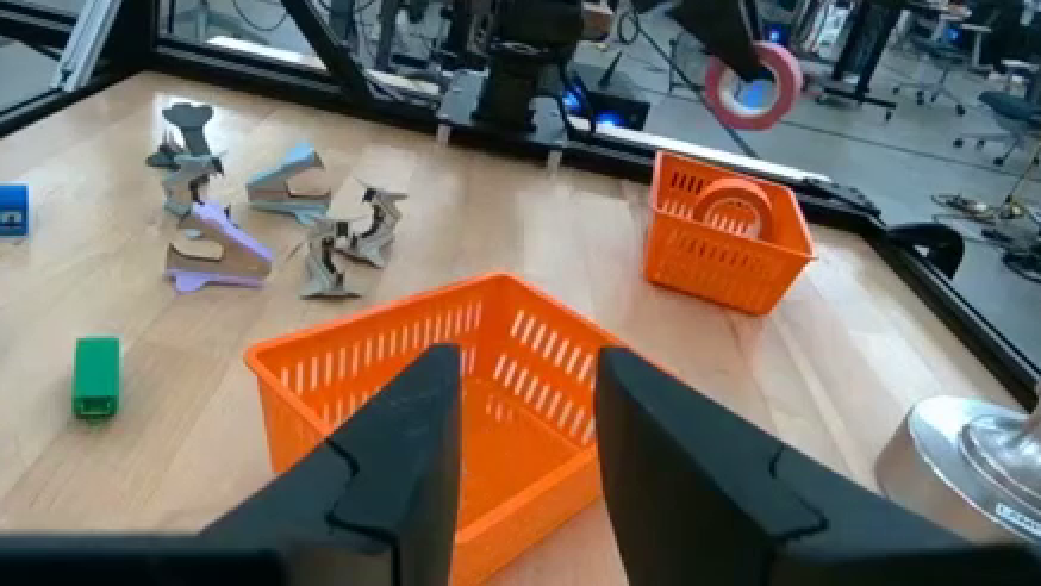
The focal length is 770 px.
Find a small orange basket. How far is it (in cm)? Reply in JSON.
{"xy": [730, 267], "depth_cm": 52.6}
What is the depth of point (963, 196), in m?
3.362
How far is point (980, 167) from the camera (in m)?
3.765
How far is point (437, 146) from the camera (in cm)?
71.1
